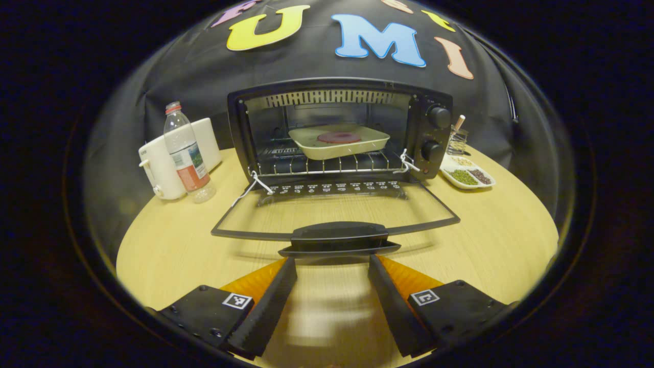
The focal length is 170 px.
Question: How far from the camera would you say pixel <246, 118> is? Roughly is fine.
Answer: About 20 cm.

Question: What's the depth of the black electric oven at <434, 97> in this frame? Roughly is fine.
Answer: About 17 cm.

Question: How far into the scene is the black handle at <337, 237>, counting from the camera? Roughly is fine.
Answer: About 14 cm.

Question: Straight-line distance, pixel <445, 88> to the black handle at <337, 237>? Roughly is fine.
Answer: About 74 cm.

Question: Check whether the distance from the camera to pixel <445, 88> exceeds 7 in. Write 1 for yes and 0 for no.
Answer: 1

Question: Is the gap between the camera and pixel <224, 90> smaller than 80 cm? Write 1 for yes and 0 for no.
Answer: 1

